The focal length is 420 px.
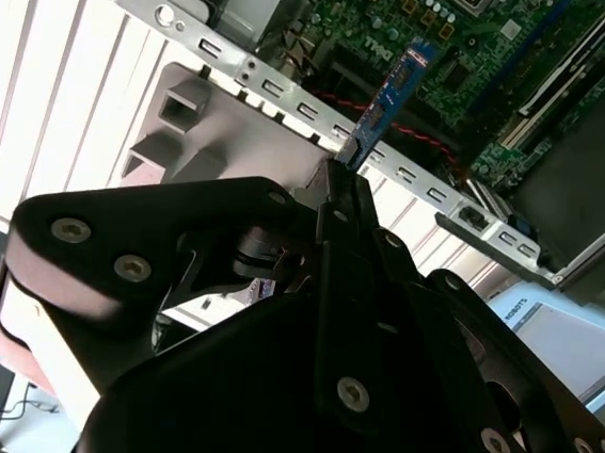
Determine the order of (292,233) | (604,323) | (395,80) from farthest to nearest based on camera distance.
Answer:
(604,323) → (395,80) → (292,233)

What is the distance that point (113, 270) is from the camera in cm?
7.4

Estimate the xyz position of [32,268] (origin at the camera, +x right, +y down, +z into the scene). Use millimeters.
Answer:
(-46, 7, 72)

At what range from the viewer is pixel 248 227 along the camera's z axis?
0.111 meters

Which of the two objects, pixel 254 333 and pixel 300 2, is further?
pixel 300 2

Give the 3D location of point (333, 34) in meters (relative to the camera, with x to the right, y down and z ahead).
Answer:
(0.026, -0.160, 0.348)

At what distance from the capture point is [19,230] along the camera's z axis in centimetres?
7.3

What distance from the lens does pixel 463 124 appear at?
372mm

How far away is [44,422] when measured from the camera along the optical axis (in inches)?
73.81

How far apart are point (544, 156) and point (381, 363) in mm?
375

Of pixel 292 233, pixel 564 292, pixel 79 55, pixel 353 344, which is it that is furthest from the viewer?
pixel 79 55

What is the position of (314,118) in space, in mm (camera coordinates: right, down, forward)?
(6, -58, 229)

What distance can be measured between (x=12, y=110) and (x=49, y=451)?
2.113 m

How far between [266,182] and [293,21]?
11.13 inches

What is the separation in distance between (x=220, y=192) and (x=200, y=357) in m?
0.049

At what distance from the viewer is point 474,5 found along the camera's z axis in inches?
12.72

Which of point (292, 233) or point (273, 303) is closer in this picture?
point (273, 303)

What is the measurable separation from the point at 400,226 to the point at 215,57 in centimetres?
28.5

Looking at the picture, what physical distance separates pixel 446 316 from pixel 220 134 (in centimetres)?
35.4

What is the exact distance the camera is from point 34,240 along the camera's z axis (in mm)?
72

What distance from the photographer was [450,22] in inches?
13.03

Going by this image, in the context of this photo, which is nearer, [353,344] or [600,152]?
[353,344]

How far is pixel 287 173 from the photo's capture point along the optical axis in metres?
0.425
